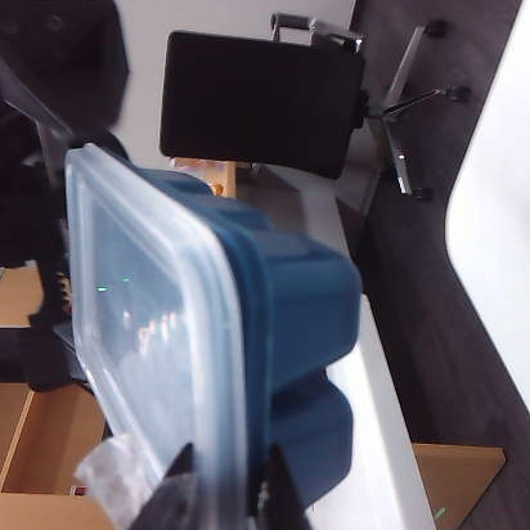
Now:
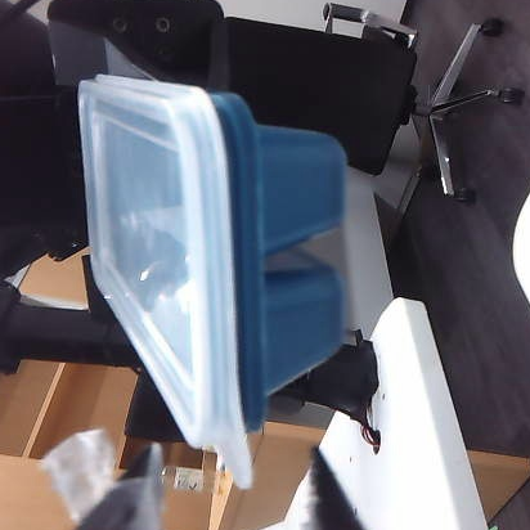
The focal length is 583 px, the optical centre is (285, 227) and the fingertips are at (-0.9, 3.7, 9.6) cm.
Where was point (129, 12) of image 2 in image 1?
[17, 13]
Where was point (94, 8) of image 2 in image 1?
out of view
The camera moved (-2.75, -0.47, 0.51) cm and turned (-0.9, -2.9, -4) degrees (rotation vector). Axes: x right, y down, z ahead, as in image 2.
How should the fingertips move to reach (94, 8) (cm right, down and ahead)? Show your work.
Match in image 1: out of view, so can't triangulate
Estimated depth ≈ 20.2 cm
Right of the camera = (x - centre x) * depth / focal length = (94 - 285) * 20.2 / 583 = -6.6 cm
Down from the camera = (y - centre y) * depth / focal length = (8 - 227) * 20.2 / 583 = -7.6 cm
Offset = (right, down, depth) - fingertips = (-6.6, -7.6, 20.2) - (-0.9, 3.7, 9.6) = (-5.7, -11.3, 10.6) cm
Would the fingertips close on that exact spot? no
